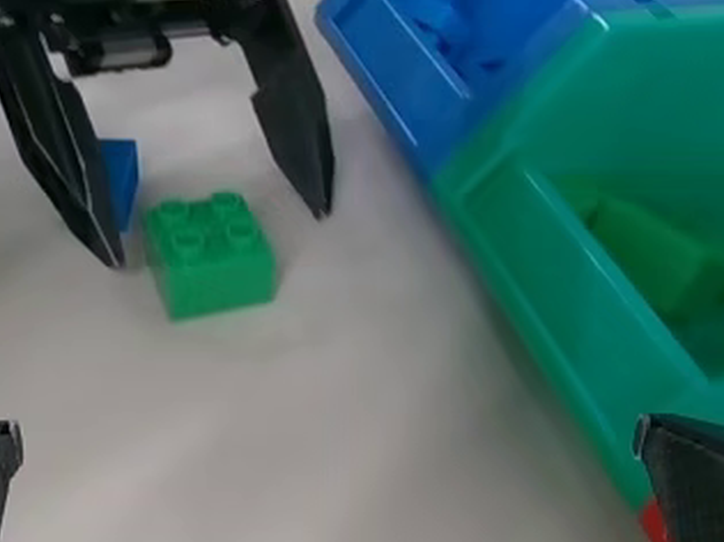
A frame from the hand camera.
<question>For someone being photographed and looking back at this camera, is the blue block at 122,152 on their left or right?</question>
<answer>right</answer>
<question>If you cropped rows off the top of the photo one at a time, which of the blue block at 122,152 or the green block at 208,251 would disappear first?</question>
<answer>the blue block</answer>
